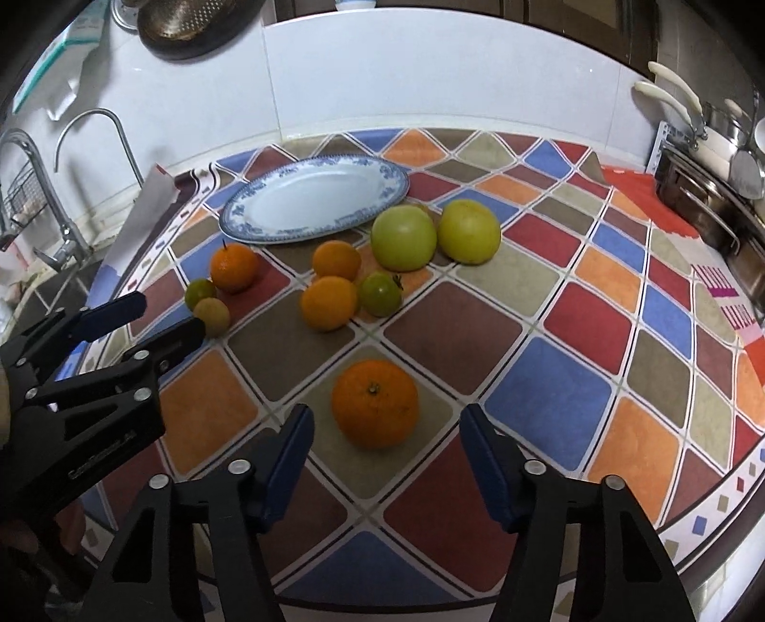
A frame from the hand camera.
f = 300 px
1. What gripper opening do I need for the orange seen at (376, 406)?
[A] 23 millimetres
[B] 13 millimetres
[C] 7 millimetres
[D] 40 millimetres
[D]
